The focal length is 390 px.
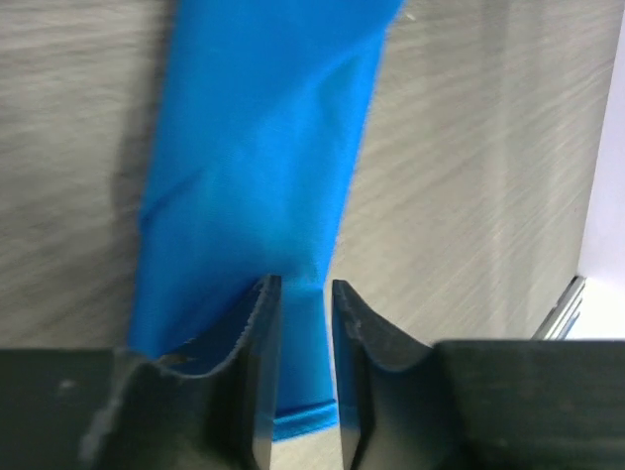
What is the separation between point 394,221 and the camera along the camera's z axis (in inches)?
8.34

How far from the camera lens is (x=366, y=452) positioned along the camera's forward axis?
0.07 m

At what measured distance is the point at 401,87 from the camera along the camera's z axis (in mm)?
190

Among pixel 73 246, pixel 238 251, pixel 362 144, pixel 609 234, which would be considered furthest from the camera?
pixel 609 234

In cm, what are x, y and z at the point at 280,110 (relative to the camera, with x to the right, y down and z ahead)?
(-1.1, -4.2, 13.2)

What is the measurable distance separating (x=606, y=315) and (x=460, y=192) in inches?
22.26

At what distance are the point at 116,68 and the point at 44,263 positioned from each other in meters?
0.06

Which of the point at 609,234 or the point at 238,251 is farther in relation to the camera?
the point at 609,234

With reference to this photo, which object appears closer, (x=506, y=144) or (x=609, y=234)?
(x=506, y=144)

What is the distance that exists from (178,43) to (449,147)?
0.17 metres

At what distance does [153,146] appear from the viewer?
0.12m

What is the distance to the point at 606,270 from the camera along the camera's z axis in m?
0.60

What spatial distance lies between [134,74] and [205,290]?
0.222 ft

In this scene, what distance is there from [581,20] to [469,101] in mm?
210

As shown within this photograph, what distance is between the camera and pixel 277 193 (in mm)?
139

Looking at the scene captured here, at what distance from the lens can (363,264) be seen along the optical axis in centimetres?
20.0

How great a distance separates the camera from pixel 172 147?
0.11 m

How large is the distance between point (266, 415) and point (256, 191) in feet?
0.24

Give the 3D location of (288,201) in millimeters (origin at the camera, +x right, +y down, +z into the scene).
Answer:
(-9, -12, 142)

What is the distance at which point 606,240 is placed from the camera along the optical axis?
1.905 ft

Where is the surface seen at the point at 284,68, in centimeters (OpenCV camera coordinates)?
(-0.9, -5.5, 12.8)

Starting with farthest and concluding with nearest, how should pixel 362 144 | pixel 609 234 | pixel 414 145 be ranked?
1. pixel 609 234
2. pixel 414 145
3. pixel 362 144
